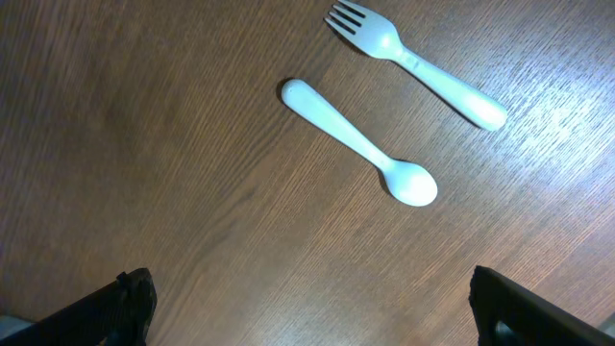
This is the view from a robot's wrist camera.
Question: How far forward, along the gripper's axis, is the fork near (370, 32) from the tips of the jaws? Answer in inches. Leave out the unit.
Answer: 6.6

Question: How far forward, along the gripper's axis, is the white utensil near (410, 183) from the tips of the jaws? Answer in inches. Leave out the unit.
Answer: 6.3

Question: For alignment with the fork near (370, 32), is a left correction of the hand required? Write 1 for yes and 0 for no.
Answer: 0

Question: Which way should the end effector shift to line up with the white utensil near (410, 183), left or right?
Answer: right

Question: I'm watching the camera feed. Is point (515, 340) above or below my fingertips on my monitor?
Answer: below

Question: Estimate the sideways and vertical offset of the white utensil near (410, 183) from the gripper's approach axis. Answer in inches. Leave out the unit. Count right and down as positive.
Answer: 3.4, 1.8

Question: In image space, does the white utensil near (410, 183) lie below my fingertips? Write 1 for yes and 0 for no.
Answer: 0

